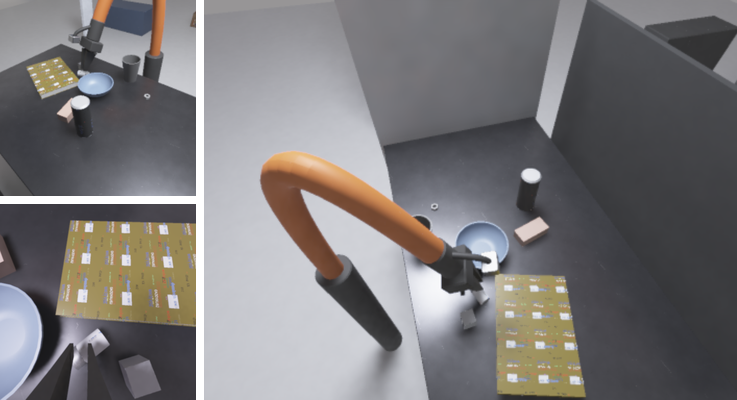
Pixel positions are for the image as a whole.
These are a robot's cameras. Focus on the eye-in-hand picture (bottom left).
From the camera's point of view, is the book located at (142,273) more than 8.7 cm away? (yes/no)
Yes.
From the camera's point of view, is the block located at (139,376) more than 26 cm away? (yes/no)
No.
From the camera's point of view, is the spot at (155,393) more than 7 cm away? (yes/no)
Yes.
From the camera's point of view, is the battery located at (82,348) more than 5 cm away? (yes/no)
Yes.
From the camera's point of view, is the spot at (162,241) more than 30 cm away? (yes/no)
No.
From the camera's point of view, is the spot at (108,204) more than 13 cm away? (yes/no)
Yes.
